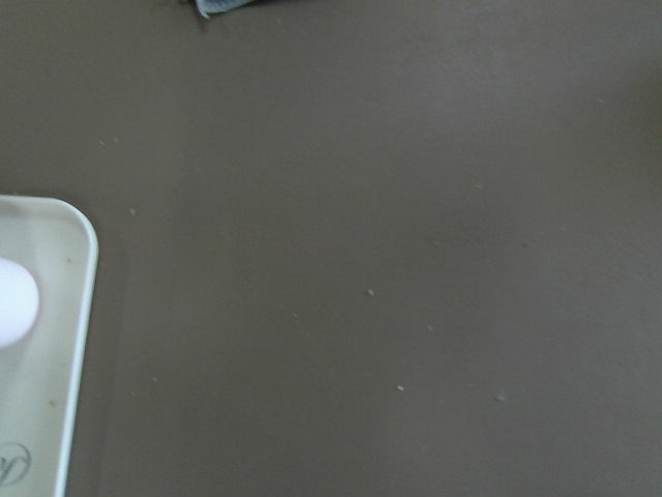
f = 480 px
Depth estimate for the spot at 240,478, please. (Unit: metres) The depth is 0.290 m.
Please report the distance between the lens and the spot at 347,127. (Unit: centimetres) Its depth is about 30.7 cm.
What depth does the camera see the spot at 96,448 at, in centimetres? 29.7 cm or so.
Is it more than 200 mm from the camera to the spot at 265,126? yes
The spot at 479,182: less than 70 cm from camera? yes
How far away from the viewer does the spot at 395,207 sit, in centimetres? Estimated at 29.9 cm.
